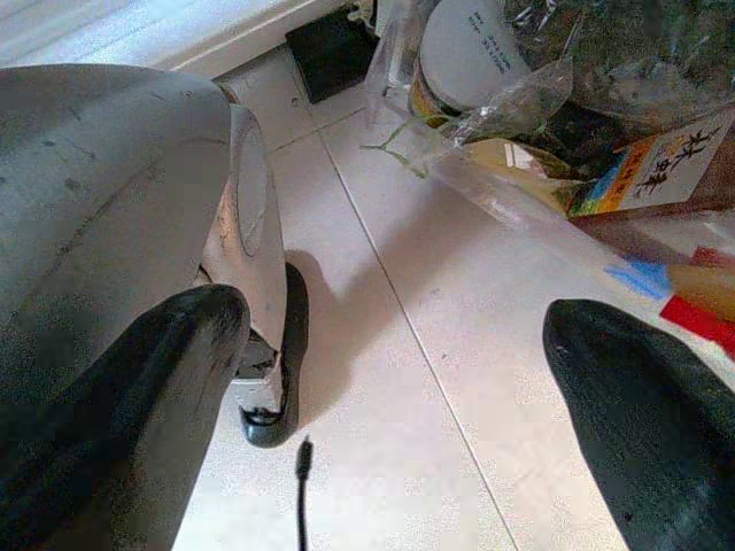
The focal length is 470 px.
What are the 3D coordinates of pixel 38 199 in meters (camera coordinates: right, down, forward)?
(-0.066, -0.015, 0.092)

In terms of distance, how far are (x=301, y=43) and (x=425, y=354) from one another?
39.7 cm

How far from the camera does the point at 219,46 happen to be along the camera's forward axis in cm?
54.3

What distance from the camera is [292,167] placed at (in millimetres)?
580

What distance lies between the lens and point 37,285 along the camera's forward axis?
87 millimetres

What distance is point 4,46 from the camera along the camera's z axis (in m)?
0.429

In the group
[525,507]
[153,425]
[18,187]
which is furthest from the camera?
[525,507]

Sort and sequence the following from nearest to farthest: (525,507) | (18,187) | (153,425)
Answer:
1. (153,425)
2. (18,187)
3. (525,507)

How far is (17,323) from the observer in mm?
80

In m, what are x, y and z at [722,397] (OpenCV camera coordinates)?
(0.049, 0.017, 0.063)

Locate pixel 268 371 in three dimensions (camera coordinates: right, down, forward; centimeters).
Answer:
(-9.4, 9.5, 44.0)

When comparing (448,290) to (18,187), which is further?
(448,290)

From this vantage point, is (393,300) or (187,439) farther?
(393,300)

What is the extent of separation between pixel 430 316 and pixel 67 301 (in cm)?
48.8

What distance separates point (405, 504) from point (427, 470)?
48mm

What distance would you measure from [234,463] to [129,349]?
53.0cm

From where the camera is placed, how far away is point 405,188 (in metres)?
0.565

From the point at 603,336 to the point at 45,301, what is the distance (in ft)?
0.334

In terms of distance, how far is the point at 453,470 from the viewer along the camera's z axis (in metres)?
0.540

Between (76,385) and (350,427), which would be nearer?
(76,385)

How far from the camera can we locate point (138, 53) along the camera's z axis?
1.555ft

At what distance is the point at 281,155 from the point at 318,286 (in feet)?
0.563

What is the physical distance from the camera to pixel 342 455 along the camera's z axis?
1.783 ft
